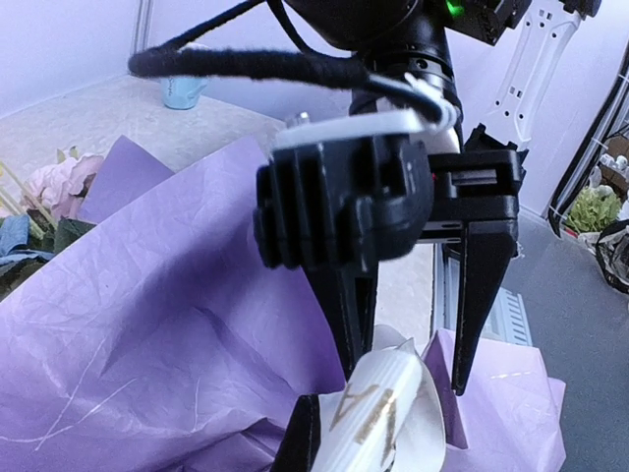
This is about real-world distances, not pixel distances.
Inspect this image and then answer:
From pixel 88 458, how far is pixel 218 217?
112 mm

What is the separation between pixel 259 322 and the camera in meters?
0.163

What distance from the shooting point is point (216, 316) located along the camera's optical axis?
150mm

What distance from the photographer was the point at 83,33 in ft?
1.656

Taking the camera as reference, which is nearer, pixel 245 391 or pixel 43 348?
pixel 43 348

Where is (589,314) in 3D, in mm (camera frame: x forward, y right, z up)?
(398, 411, -116)

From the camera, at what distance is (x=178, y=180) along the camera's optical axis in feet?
0.484

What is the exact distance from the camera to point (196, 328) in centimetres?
13.5

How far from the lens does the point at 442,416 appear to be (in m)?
0.145

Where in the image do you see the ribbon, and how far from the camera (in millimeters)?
(378,418), 63 millimeters

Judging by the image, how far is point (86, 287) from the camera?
0.098 m

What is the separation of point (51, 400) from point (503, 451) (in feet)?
0.679

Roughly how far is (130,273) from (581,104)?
2.473ft

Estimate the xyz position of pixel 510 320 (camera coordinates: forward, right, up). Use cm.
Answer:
(34.4, 22.1, -9.4)

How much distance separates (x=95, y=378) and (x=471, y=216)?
0.144m

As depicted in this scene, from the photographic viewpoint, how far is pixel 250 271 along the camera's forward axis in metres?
0.166

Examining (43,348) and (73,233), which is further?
(73,233)
